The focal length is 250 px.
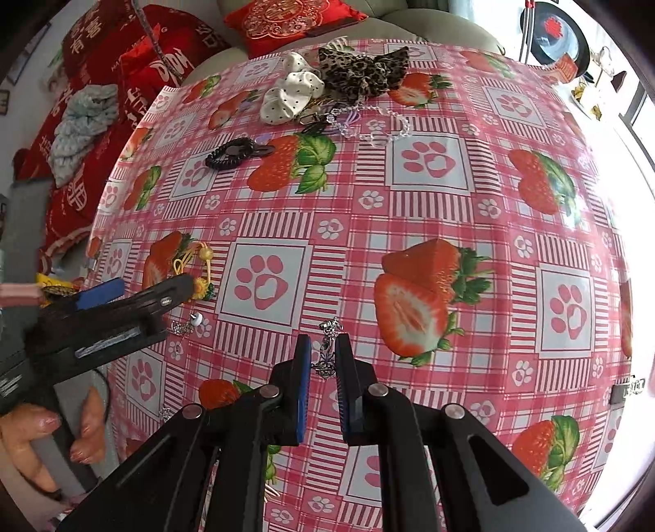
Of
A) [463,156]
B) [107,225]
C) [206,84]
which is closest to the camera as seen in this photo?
[463,156]

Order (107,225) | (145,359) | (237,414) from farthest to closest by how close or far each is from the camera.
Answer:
1. (107,225)
2. (145,359)
3. (237,414)

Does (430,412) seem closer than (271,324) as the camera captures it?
Yes

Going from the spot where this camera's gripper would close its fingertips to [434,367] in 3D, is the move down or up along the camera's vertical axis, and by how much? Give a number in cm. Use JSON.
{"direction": "down", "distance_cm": 2.1}

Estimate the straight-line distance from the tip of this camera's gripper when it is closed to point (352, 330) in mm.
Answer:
43

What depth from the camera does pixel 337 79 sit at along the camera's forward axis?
211 mm

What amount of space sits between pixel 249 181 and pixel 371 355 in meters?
0.19

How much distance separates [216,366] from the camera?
0.19 meters

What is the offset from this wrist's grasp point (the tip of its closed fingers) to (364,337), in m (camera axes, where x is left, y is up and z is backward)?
(-0.028, -0.003, -0.034)

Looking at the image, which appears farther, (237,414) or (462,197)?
(462,197)

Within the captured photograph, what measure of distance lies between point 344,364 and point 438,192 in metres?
0.15

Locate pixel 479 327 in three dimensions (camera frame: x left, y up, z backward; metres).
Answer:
(-0.107, -0.033, -0.144)

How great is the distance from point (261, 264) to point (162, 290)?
0.280ft

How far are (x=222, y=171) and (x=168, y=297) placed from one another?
0.17m

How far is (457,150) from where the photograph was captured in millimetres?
181

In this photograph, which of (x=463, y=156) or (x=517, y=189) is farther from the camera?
(x=463, y=156)

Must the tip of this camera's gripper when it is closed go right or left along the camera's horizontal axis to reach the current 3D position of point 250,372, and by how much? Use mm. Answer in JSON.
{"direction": "left", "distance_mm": 55}

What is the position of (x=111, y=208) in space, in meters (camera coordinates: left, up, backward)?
(0.373, 0.127, -0.320)

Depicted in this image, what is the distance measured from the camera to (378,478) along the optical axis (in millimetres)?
131

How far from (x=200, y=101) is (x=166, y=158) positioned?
0.15m

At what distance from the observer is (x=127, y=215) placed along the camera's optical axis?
28.7 centimetres

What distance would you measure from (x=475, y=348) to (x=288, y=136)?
25.8cm

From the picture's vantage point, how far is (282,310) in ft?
0.60

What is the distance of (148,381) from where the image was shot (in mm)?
201

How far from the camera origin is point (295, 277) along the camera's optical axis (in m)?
0.19

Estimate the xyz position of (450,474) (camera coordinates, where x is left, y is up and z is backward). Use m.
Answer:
(-0.036, -0.054, -0.047)

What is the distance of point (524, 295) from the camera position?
0.14 metres
